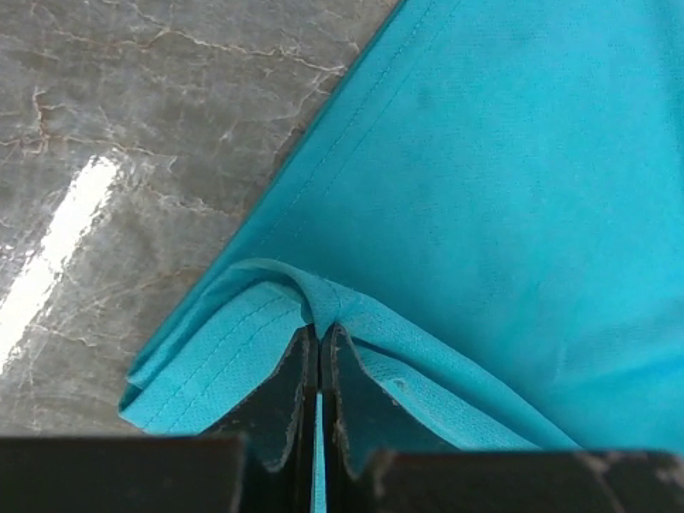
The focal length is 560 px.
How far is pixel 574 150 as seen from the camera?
23.6 cm

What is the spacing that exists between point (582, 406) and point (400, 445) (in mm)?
214

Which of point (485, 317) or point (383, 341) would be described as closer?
point (383, 341)

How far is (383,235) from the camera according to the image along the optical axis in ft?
0.725

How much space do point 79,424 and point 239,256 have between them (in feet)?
0.283

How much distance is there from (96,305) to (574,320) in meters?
0.198

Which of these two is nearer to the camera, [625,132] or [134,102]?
[134,102]

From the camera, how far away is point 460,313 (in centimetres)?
23.3

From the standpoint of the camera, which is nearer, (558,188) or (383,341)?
(383,341)

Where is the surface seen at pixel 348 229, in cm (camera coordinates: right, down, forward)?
(0.2, -1.0, 21.8)

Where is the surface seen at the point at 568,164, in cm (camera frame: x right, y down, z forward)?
(9.6, -3.9, 23.7)

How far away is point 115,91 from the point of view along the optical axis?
7.50 inches

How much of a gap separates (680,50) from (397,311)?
0.545 ft

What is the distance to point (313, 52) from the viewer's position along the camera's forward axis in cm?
20.6

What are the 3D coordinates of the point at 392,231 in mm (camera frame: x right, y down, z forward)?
(20, -10, 222)

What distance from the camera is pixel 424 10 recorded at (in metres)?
0.212

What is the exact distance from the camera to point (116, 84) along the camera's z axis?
0.190m

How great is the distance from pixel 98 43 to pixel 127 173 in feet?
0.146

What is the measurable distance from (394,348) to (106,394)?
109 mm

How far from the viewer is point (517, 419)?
228mm

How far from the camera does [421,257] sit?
0.741 feet
